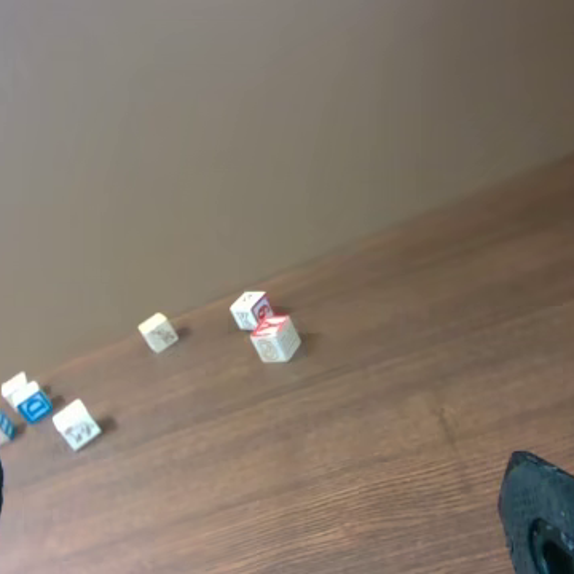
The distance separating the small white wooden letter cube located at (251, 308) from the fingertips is 0.428 meters.
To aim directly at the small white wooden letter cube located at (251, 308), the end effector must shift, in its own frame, down.
